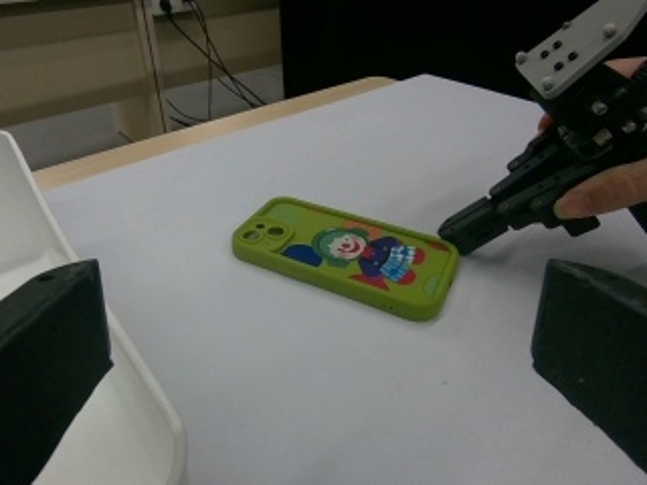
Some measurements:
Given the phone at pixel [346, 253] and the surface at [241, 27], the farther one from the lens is the surface at [241, 27].
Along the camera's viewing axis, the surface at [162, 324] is 25 centimetres out.
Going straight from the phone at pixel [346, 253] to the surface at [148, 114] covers 172 centimetres.
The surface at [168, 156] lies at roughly 44 centimetres from the camera.
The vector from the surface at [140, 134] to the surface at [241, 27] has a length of 64 centimetres.
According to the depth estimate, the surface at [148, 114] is 176 centimetres from the camera.
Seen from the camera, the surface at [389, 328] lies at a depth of 26 centimetres.
